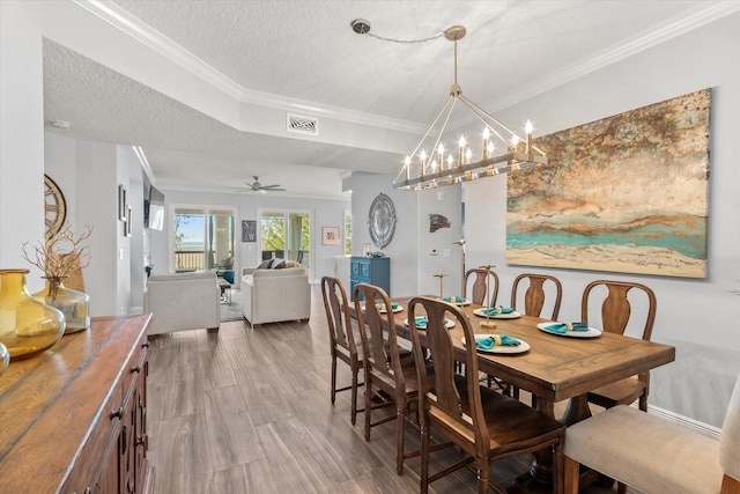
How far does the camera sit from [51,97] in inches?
104

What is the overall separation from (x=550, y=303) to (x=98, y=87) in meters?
4.06

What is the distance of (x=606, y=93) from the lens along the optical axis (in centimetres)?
290

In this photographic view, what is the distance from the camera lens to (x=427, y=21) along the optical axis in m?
2.41

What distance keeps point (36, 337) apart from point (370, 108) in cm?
348

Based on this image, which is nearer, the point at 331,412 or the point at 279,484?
the point at 279,484

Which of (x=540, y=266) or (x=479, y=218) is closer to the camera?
(x=540, y=266)

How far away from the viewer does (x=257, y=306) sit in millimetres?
5160

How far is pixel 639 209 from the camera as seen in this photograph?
265 cm

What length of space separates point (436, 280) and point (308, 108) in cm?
298

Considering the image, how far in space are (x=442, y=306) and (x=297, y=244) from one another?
9.53 m

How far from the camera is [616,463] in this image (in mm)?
1391

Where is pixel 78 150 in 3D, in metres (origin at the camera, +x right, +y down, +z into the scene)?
(-3.26, -1.07, 3.99)

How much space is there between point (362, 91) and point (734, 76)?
272 cm

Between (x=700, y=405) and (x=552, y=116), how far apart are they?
250 cm

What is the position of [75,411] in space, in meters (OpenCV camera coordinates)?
(-0.68, 0.38, 0.82)

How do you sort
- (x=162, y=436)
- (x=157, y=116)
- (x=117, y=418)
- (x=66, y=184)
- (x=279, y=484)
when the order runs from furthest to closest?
1. (x=66, y=184)
2. (x=157, y=116)
3. (x=162, y=436)
4. (x=279, y=484)
5. (x=117, y=418)

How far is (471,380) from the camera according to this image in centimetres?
146

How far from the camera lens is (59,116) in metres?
3.02

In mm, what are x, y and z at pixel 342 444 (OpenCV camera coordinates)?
(-173, 1259, 2273)

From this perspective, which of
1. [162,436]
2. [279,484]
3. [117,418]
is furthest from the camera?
[162,436]

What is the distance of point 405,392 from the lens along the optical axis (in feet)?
6.61

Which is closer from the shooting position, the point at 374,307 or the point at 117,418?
the point at 117,418
